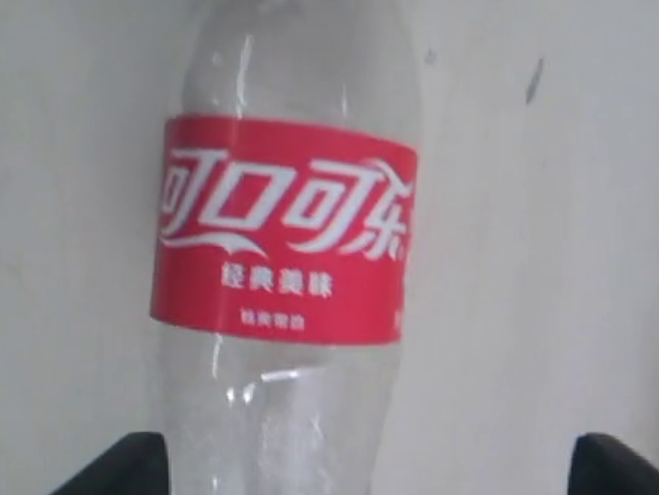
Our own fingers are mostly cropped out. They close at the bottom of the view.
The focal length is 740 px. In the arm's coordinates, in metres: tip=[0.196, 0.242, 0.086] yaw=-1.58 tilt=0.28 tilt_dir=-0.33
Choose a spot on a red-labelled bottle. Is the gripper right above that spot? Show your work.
Red-labelled bottle: at (282, 253)
Spot straight below the gripper: (333, 360)
Gap right in the image ≈ -0.015 m
Gap up in the image ≈ 0.036 m
Image right, in the arm's axes = (cos(yaw), sin(yaw)) = (cos(-1.58), sin(-1.58)) = (-0.009, -1.000)
Image up, in the arm's axes = (-sin(yaw), cos(yaw)) = (1.000, -0.009)
Move = gap right · image right + gap up · image up = -0.015 · (-0.009, -1.000) + 0.036 · (1.000, -0.009) = (0.036, 0.015) m
Target = tip + move = (0.196, 0.242) + (0.036, 0.015) = (0.232, 0.257) m
Distance to move = √(0.036² + 0.015²) = 0.039 m
Lined up (within 0.02 m)? 0.039 ≥ 0.02, so no
